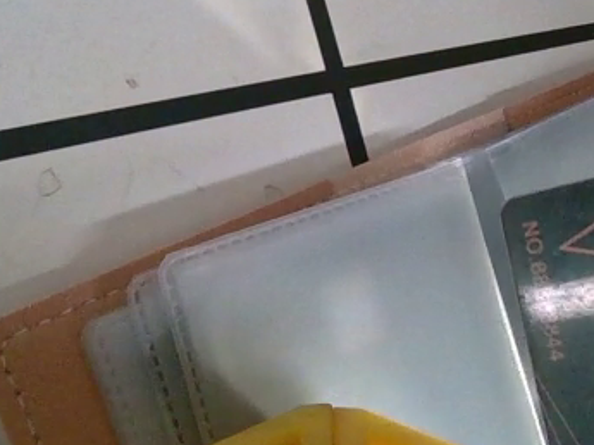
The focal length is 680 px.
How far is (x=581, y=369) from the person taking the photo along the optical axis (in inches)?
4.58

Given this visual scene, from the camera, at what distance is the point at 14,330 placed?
0.088 metres

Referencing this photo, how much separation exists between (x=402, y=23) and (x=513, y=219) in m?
0.043

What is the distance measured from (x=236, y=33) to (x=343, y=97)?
22mm

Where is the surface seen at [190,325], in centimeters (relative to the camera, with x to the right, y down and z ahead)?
(-1.4, 1.4, 9.2)

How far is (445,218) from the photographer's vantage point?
0.114m

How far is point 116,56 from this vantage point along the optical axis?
0.099 m

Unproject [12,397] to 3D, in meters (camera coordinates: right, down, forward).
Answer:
(-0.035, 0.022, 0.086)

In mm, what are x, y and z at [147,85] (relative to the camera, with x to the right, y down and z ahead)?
(-22, -20, 101)

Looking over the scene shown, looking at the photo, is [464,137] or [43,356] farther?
[464,137]

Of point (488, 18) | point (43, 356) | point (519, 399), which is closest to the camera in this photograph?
point (43, 356)

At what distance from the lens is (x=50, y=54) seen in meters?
0.094

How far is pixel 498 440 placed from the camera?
11.6cm

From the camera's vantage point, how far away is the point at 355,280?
4.12 inches

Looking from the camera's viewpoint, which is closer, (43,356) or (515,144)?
(43,356)

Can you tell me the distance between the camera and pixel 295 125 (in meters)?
0.113

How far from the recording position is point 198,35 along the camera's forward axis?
0.106 m

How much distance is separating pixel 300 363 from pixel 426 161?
0.151 ft

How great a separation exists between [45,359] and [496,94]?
0.324 ft

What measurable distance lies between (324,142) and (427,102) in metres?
0.026

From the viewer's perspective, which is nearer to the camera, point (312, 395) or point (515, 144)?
point (312, 395)

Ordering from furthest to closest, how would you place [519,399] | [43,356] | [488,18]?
[488,18] > [519,399] > [43,356]
